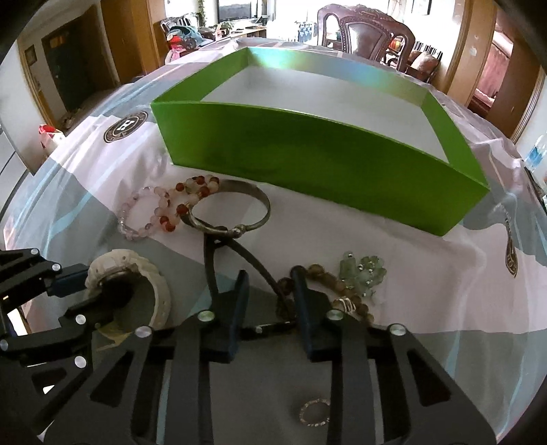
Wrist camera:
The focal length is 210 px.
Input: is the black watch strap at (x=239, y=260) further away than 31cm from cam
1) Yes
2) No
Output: 2
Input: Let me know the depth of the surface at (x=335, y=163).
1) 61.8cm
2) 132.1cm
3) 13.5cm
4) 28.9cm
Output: 3
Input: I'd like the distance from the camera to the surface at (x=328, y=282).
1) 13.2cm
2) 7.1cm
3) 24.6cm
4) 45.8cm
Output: 1
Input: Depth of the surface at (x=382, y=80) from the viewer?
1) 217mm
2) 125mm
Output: 1
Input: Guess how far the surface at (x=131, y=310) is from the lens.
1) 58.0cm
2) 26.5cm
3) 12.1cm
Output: 3
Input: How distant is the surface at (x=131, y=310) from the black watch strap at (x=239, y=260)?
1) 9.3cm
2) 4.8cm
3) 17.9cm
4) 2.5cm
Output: 1
